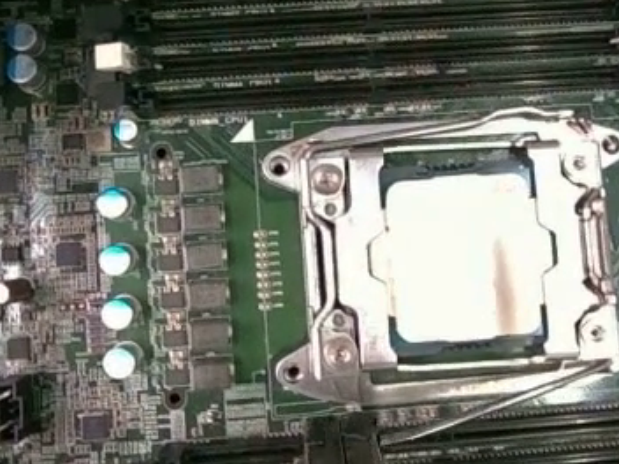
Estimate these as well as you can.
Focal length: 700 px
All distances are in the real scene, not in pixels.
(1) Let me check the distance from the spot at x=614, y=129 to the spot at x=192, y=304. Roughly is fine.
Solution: 0.13 metres
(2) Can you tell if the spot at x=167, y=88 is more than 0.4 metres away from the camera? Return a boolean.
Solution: false
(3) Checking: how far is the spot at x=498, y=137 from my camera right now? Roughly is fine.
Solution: 0.19 metres
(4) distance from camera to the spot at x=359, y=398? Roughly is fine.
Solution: 0.19 metres
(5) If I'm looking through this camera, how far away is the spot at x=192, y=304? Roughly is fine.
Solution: 0.19 metres
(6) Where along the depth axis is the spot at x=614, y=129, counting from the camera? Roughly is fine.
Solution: 0.20 metres
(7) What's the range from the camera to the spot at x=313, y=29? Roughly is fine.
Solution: 0.19 metres
